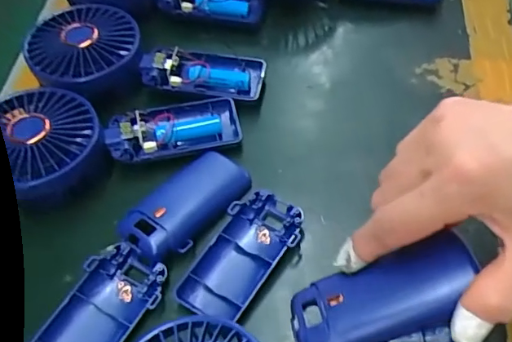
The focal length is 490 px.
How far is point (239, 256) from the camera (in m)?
0.31
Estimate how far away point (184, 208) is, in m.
0.32
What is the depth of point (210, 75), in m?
0.38
